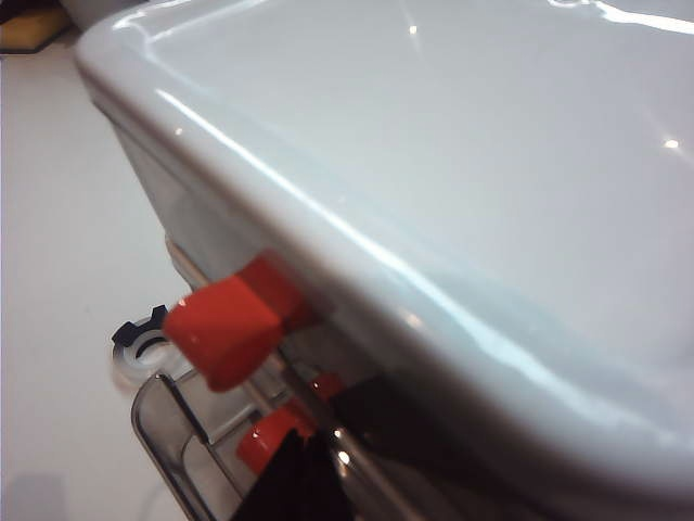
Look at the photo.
Input: Quick one: depth of pixel (3, 358)?
(A) 35.1 centimeters (B) 49.5 centimeters
Output: (A) 35.1 centimeters
Input: Pixel (42, 420) is less than 40 centimeters from camera, true?
(A) Yes (B) No
Output: (A) Yes
Input: Distance from pixel (178, 283) to pixel (146, 236)?
(A) 10.9 centimeters (B) 16.4 centimeters (C) 24.7 centimeters (D) 7.2 centimeters
Output: (D) 7.2 centimeters
